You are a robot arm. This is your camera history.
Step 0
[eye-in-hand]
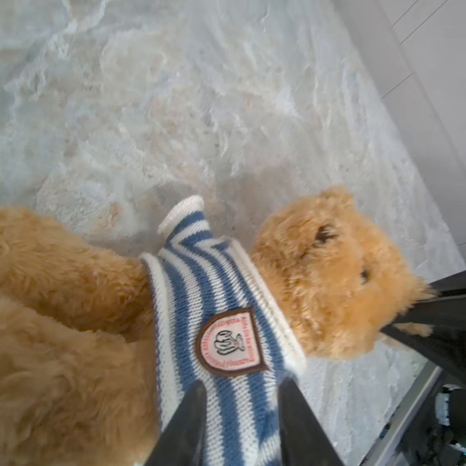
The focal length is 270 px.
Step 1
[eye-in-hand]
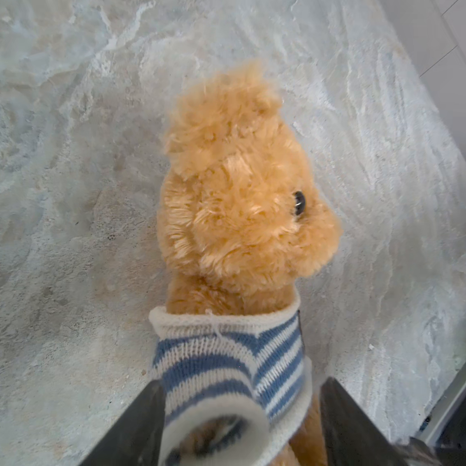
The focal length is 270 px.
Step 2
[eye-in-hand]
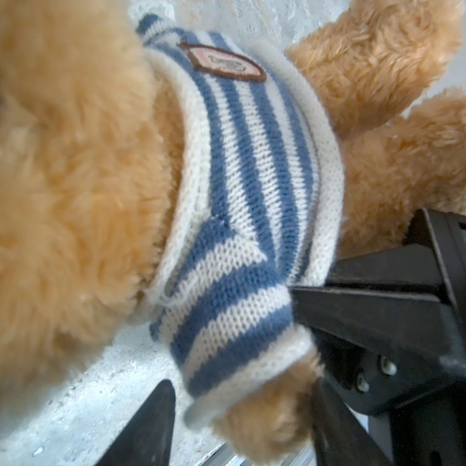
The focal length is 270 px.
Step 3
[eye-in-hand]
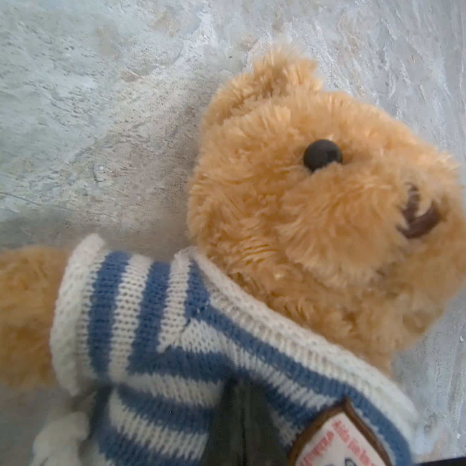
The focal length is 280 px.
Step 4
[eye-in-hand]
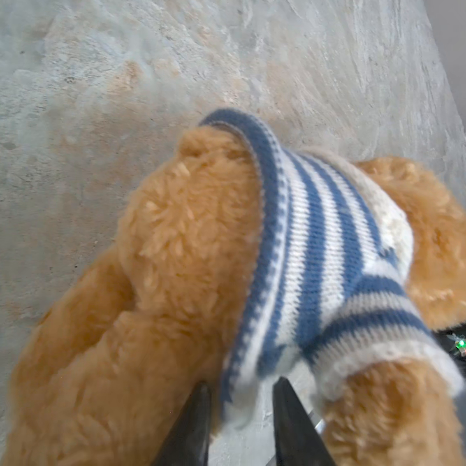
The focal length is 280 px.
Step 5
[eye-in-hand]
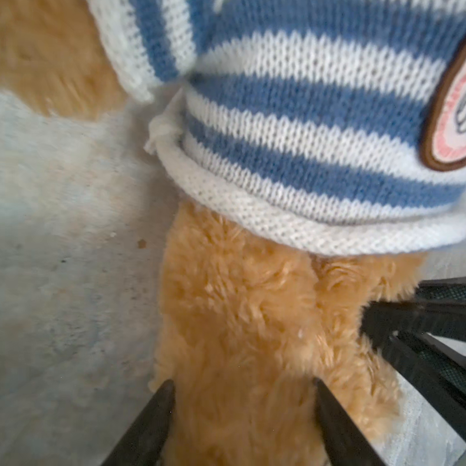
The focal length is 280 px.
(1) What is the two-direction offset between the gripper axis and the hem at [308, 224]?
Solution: Right 20 millimeters / up 55 millimeters
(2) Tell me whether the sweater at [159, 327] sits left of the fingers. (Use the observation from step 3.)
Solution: Yep
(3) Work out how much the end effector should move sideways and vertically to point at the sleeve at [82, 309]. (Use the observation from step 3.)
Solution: Left 46 millimeters / up 33 millimeters
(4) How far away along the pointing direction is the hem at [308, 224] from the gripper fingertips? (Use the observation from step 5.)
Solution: 10 millimeters
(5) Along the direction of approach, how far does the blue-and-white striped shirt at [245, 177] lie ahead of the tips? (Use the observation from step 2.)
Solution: 27 millimeters
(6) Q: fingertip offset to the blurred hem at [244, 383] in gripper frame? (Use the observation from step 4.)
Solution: Right 2 millimeters / up 18 millimeters / back 9 millimeters
